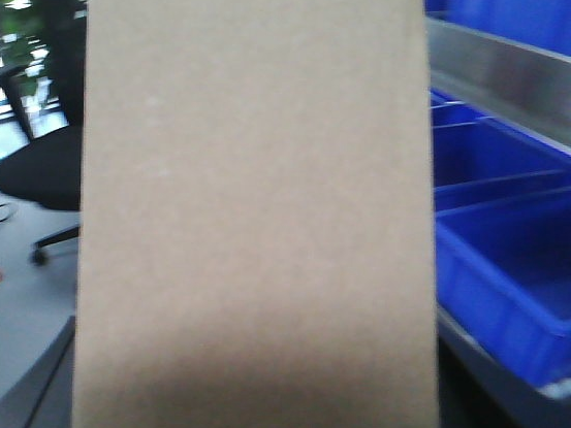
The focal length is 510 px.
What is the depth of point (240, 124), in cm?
6.8
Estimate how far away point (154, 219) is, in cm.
7.4
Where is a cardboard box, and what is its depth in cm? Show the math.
Pixel: (256, 216)
Edge pixels: (82, 225), (433, 225)
Size in the image = 433 - 82 = 351 px
Real size ~ 5.1 cm
Distance = focal length * real size / size in the image = 510 * 5.1 / 351 = 7.4 cm
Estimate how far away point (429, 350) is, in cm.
7.5
